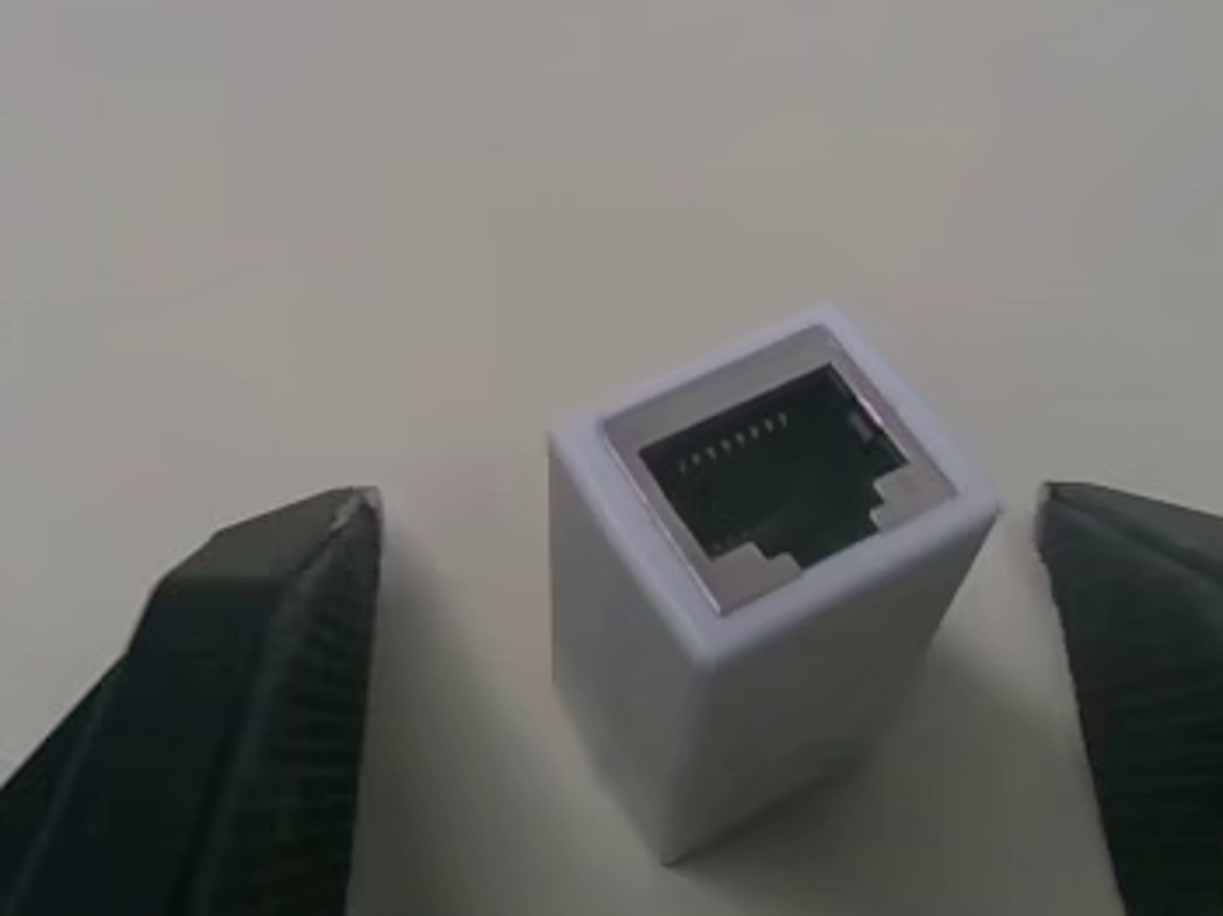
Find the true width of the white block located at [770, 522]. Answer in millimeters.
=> 30 mm.
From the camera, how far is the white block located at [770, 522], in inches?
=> 3.2 in.
